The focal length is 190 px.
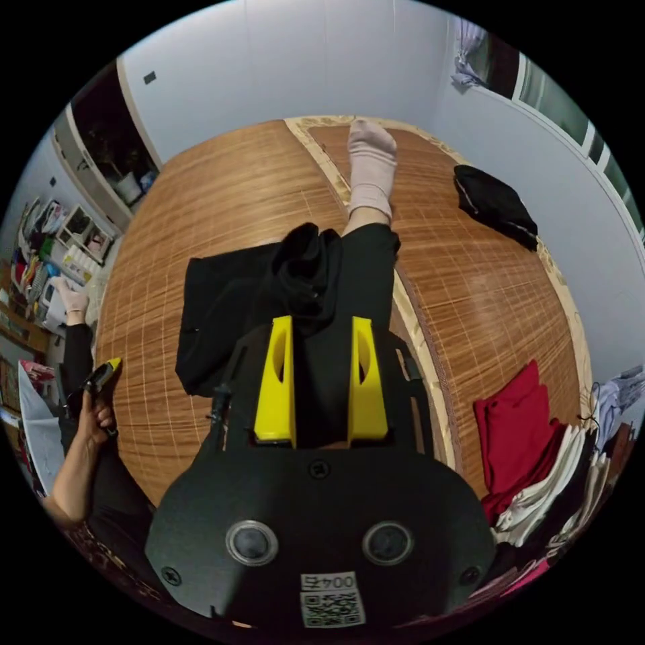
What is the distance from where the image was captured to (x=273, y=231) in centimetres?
52.9

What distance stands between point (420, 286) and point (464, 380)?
29.0 centimetres

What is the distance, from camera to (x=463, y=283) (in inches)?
19.20

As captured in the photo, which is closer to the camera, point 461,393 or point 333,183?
point 461,393

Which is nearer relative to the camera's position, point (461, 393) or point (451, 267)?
point (461, 393)

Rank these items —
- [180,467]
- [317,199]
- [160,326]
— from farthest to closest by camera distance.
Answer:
[317,199]
[160,326]
[180,467]

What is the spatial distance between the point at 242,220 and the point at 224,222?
0.08 meters

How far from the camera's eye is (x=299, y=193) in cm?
58.9

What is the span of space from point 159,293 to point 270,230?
42.5 cm

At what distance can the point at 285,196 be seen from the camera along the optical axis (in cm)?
58.5

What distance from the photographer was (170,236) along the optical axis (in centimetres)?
55.6

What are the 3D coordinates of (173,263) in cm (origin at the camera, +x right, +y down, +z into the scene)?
(-52.3, -22.0, 50.8)

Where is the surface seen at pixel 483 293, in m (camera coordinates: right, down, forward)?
(0.527, -0.108, 0.476)

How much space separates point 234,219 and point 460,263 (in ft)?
2.62

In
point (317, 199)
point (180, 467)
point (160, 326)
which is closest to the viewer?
point (180, 467)

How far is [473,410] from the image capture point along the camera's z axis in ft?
1.25

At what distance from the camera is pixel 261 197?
590mm

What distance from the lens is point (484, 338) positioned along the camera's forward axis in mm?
434

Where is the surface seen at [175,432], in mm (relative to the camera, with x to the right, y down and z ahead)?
(-388, 277, 352)

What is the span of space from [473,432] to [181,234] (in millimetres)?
1177

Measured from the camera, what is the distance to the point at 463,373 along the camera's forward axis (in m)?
0.41

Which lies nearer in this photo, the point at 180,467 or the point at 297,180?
the point at 180,467

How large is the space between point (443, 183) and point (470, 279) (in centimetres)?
61.3
